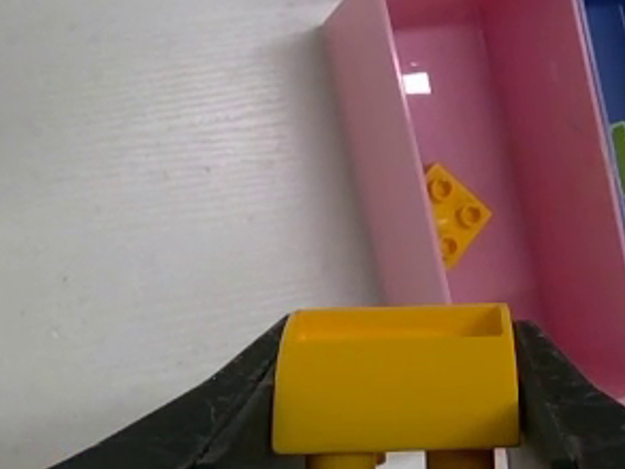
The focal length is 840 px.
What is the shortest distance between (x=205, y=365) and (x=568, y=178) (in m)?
0.156

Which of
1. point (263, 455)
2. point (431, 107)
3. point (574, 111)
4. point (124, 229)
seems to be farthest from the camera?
point (431, 107)

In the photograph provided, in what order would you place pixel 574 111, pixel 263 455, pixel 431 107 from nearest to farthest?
pixel 263 455, pixel 574 111, pixel 431 107

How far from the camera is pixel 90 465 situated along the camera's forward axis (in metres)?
0.088

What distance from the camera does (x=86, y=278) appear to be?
315mm

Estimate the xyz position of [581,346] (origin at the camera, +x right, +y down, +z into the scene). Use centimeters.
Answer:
(11.0, 4.6, 32.9)

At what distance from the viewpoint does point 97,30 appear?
12.59 inches

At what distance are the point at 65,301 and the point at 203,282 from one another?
4.9 cm

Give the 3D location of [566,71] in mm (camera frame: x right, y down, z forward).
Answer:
(93, -60, 298)

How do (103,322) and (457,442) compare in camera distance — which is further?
(103,322)

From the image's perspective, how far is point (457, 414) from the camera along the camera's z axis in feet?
0.366

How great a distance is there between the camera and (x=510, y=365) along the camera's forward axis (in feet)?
0.369

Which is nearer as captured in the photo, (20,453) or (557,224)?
(20,453)

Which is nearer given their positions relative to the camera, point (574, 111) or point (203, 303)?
point (574, 111)

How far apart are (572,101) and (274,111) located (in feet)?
0.379

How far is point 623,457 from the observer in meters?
0.080

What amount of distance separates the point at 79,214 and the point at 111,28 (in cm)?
6.9

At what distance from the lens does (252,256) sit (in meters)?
0.330

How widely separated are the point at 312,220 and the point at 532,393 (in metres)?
0.236

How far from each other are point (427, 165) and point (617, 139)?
8.6 centimetres

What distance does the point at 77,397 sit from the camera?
0.313 m

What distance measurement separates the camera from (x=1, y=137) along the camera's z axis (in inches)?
12.24

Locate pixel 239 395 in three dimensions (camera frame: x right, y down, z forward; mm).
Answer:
(-9, 20, 107)
